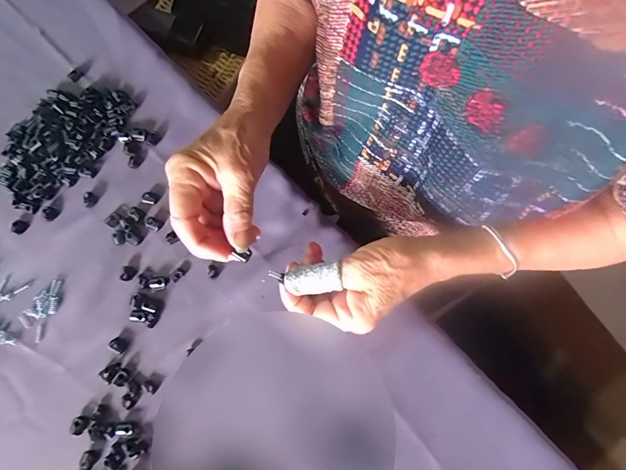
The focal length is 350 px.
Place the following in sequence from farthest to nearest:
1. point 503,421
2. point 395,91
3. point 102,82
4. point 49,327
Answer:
point 102,82, point 49,327, point 503,421, point 395,91

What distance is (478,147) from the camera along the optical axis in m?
0.219

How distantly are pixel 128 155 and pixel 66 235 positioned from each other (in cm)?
10.3

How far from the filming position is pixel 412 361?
13.27 inches

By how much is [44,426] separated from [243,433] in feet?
0.596

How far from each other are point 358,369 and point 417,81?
0.846 feet

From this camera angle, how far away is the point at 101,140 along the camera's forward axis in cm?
37.4

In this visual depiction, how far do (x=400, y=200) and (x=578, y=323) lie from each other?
0.465 m

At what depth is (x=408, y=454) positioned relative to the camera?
1.036 feet

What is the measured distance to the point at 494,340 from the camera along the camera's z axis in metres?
0.741

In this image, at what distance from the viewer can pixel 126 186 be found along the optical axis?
1.201 feet

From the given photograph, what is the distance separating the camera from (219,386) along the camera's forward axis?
33.1cm

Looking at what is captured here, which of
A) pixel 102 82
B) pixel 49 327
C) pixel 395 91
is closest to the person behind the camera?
pixel 395 91

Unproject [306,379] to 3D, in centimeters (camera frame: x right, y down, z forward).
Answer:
(-0.7, 13.9, 33.8)

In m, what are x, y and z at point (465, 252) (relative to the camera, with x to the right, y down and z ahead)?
(0.115, 0.013, 0.262)

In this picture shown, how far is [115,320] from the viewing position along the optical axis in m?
0.341

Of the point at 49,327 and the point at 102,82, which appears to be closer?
the point at 49,327

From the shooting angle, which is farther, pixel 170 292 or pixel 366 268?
pixel 170 292

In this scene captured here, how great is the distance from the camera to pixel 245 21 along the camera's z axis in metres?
0.727

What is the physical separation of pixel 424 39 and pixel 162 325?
321 mm

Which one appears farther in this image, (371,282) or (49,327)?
(49,327)

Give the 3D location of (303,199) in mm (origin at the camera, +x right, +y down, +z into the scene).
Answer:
(-10, -37, 364)

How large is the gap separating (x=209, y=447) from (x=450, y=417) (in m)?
0.222
